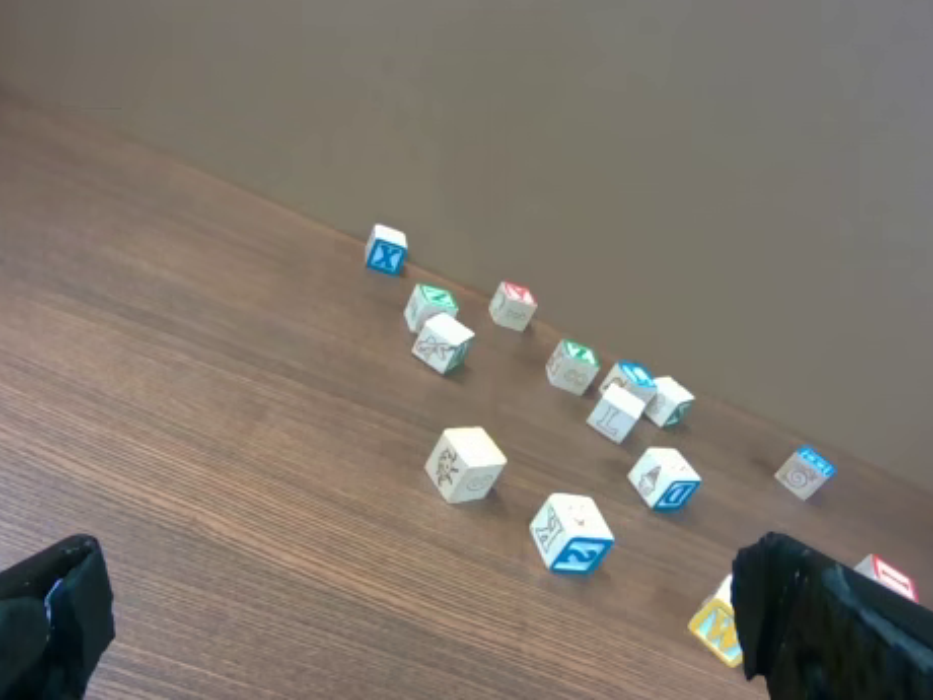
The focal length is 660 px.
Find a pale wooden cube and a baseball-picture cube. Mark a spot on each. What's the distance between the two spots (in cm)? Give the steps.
Pale wooden cube: pixel (465, 463), depth ≈ 36.1 cm
Baseball-picture cube: pixel (568, 528), depth ≈ 35.1 cm
Difference across the image ≈ 6.4 cm
Depth difference = 36.1 − 35.1 = 1.0 cm
Distance = √(difference across the image² + depth difference²) = √(6.4² + 1.0²) = 6.5 cm
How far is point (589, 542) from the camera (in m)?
0.353
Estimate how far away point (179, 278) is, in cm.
44.6
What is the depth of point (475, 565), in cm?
33.9
